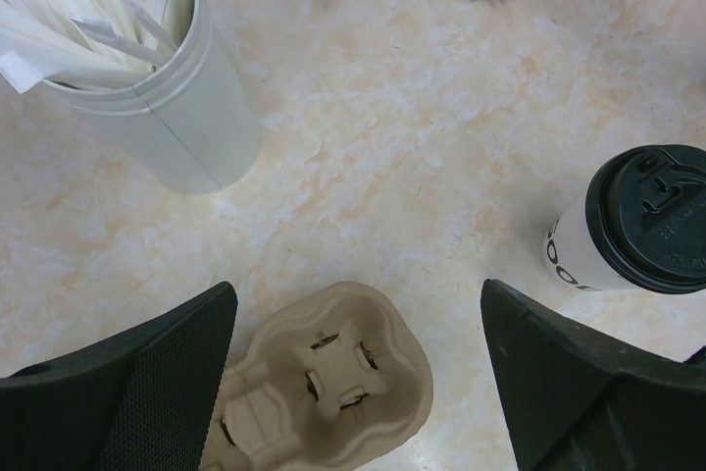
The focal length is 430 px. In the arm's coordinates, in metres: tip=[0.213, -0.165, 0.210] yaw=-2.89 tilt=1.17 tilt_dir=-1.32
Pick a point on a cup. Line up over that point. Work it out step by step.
Cup: at (181, 120)
Going straight down, the gripper lands at: (361, 327)
Error right in the image ~ -0.110 m
Error up in the image ~ 0.121 m
Image right, in the arm's axes = (cos(yaw), sin(yaw)) = (cos(-2.89), sin(-2.89)) = (-0.969, -0.249)
Image up, in the arm's axes = (-sin(yaw), cos(yaw)) = (0.249, -0.969)
Move = error right * image right + error up * image up = -0.110 * (-0.969, -0.249) + 0.121 * (0.249, -0.969) = (0.137, -0.090) m
Target = tip + move = (0.213, -0.165) + (0.137, -0.090) = (0.350, -0.255) m
Distance to move = sqrt(0.137**2 + (-0.090)**2) = 0.164 m
Lined up before moving (within 0.02 m)? 0.164 >= 0.02, so no
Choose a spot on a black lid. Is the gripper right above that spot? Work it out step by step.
Black lid: at (667, 205)
Going straight down, the gripper lands at: (361, 327)
Error right in the image ~ 0.175 m
Error up in the image ~ 0.061 m
Image right, in the arm's axes = (cos(yaw), sin(yaw)) = (cos(-2.89), sin(-2.89)) = (-0.969, -0.249)
Image up, in the arm's axes = (-sin(yaw), cos(yaw)) = (0.249, -0.969)
Move = error right * image right + error up * image up = 0.175 * (-0.969, -0.249) + 0.061 * (0.249, -0.969) = (-0.154, -0.103) m
Target = tip + move = (0.213, -0.165) + (-0.154, -0.103) = (0.059, -0.268) m
Distance to move = sqrt((-0.154)**2 + (-0.103)**2) = 0.185 m
Lined up (within 0.02 m)? 0.185 >= 0.02, so no
